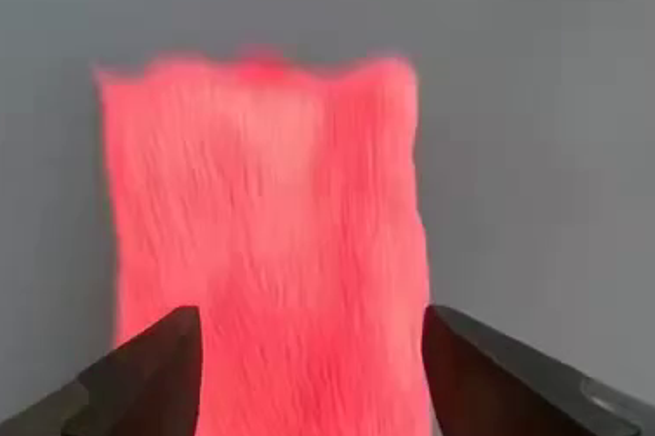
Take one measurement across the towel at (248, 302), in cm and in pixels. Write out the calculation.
Physical size ≈ 8.9 cm
Endpoints: (117, 310), (428, 293)
Size in pixels = √((428 - 117)² + (310 - 293)²) = 311 px
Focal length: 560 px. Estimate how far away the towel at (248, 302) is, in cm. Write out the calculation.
Distance = focal length · physical size / size in pixels = 560 · 8.9 / 311 = 16.0 cm
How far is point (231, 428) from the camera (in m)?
0.150
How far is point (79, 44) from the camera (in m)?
0.167
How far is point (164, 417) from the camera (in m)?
0.078
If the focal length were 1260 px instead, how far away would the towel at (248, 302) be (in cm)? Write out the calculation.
Distance = focal length · physical size / size in pixels = 1260 · 8.9 / 311 = 36.1 cm
